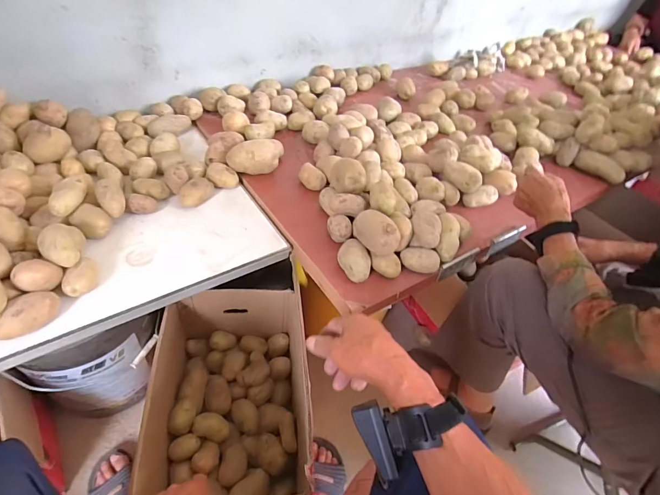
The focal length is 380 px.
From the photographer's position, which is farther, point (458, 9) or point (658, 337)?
point (458, 9)

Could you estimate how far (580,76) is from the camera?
1.399 m

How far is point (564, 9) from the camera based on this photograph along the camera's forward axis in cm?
166.1

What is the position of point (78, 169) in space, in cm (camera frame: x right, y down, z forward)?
(-51.8, -16.1, 72.8)

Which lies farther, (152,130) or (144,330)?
(152,130)

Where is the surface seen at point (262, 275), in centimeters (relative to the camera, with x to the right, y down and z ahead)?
(-21.0, 8.4, 112.9)

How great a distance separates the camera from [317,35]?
108.9 centimetres

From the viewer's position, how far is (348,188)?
0.723 metres

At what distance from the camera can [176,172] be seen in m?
0.734

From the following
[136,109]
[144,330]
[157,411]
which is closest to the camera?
[157,411]

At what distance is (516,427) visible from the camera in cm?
92.3

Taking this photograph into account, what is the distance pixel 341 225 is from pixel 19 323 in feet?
1.711

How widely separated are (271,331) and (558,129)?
90.3 centimetres

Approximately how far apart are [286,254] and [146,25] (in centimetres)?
62.8

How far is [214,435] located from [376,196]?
0.574m

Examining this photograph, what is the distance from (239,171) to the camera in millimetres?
801

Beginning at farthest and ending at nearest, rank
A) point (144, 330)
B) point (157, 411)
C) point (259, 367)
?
point (259, 367) > point (144, 330) > point (157, 411)

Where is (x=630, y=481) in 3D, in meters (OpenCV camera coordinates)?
(0.450, 0.354, 0.612)

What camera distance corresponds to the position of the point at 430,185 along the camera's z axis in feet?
2.638

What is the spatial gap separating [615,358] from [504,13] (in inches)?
56.33

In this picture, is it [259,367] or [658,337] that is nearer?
[658,337]

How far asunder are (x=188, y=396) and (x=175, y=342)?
0.117 m

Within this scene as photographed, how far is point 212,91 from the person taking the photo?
0.961 metres
